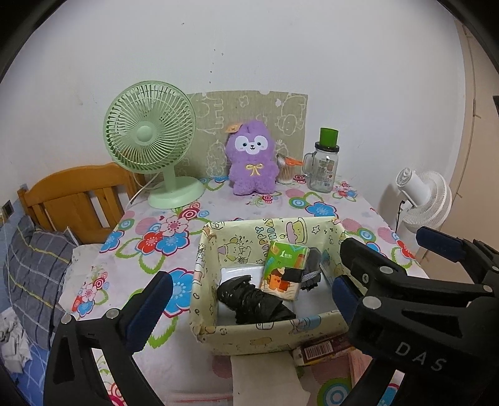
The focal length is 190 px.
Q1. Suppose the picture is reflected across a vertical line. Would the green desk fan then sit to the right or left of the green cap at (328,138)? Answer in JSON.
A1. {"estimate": "right"}

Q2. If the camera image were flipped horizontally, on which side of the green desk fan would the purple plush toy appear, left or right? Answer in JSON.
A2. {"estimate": "left"}

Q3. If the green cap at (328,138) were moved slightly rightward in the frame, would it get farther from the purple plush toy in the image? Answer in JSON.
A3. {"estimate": "yes"}

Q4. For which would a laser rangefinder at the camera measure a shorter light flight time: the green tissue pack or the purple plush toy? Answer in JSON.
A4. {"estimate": "the green tissue pack"}

